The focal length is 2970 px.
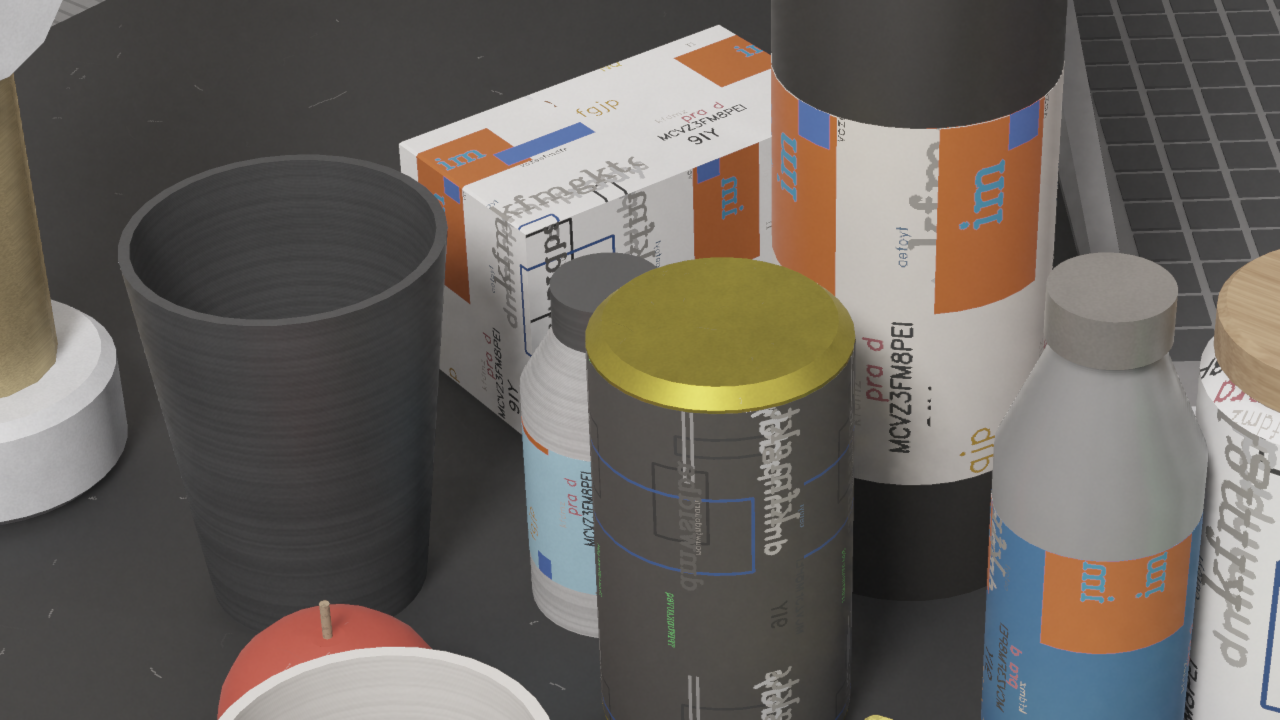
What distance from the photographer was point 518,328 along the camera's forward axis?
874 millimetres

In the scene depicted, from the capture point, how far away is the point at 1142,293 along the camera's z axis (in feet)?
2.231

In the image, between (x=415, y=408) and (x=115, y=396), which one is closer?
(x=415, y=408)

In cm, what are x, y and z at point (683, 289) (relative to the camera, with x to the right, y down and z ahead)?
(1.1, -1.7, 73.6)

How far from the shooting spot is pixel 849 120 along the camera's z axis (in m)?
0.748

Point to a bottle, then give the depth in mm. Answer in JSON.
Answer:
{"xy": [1096, 509], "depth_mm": 687}

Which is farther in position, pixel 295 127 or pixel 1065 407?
pixel 295 127

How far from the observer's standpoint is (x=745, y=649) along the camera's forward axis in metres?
0.740

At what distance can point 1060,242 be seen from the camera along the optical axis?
0.982m

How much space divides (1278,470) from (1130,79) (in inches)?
14.76

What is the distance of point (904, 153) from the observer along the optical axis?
2.452ft

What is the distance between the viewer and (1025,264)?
77.9 centimetres

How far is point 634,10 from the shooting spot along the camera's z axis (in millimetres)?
1130

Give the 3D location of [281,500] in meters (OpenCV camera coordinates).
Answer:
(-0.095, 0.037, 0.785)

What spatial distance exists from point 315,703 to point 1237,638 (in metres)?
0.227

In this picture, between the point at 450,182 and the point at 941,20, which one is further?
the point at 450,182

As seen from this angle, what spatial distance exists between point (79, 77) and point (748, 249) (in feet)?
1.028

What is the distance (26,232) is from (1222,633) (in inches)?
13.92
